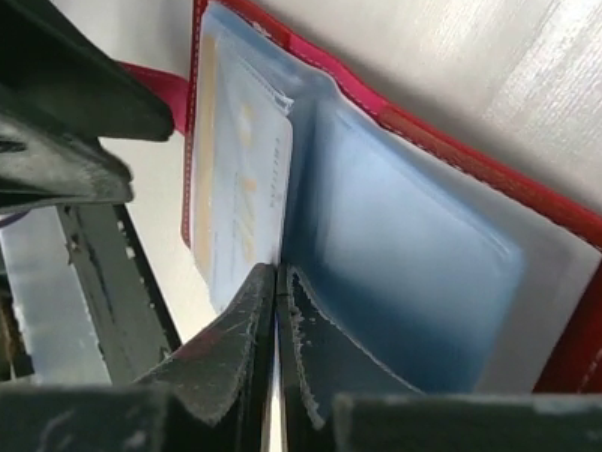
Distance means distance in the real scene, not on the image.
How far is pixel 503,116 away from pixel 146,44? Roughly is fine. In the real scene, pixel 503,116 and pixel 146,44 are separated by 19 cm, point to point.
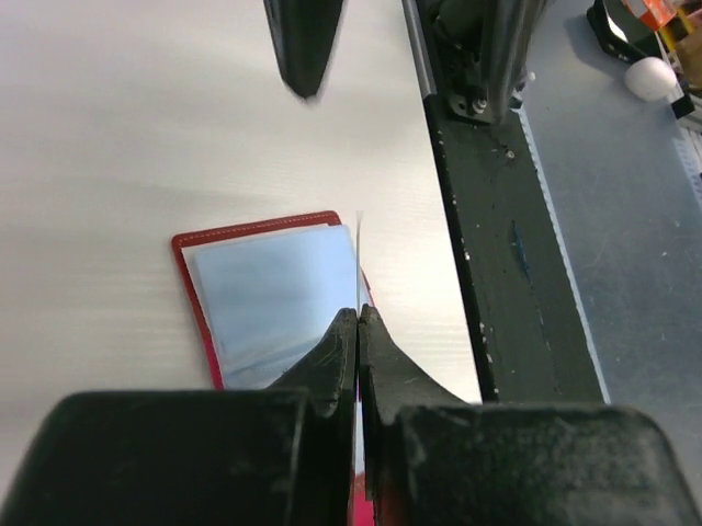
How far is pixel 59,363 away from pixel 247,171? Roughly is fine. In the real scene, pixel 59,363 and pixel 247,171 are separated by 14 cm, point to point.
